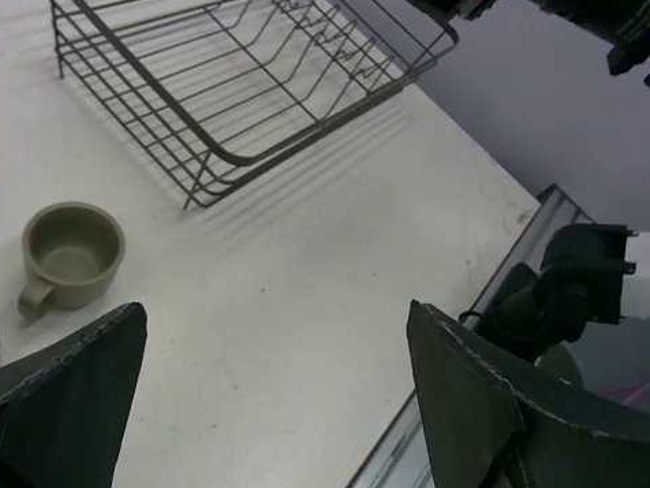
How far is the point at [149, 362] from me, looking through this camera? (Unit: centimetres) 38.9 centimeters
How far away from the viewer does the point at [447, 235] sit? (Unit: centimetres) 62.3 centimeters
Tell me how far it is between the point at [262, 472] and the point at [458, 462]. (Unit: centimetres) 31.5 centimeters
How far does the point at [626, 82] lie from the point of view of this shot? (Unit: centimetres) 66.6 centimeters
